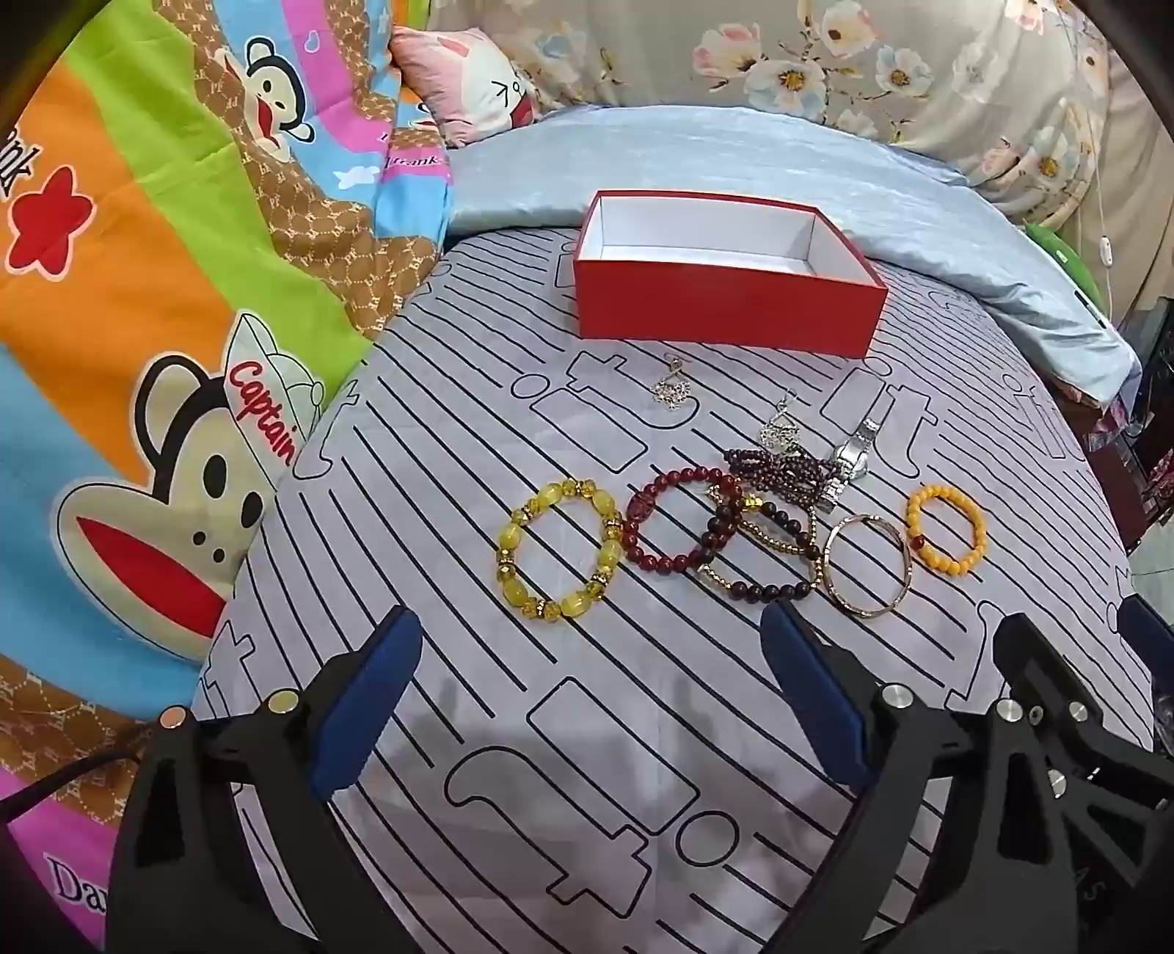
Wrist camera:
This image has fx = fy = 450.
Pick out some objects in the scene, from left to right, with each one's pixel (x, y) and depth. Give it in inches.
- red open box: [649, 265]; 10.7 in
- gold earring: [670, 392]; 11.2 in
- dark red bead bracelet: [721, 528]; 8.7 in
- black bead bracelet: [738, 590]; 7.8 in
- gold earring: [780, 435]; 10.2 in
- light blue blanket: [900, 208]; 19.5 in
- yellow bead bracelet: [935, 560]; 7.6 in

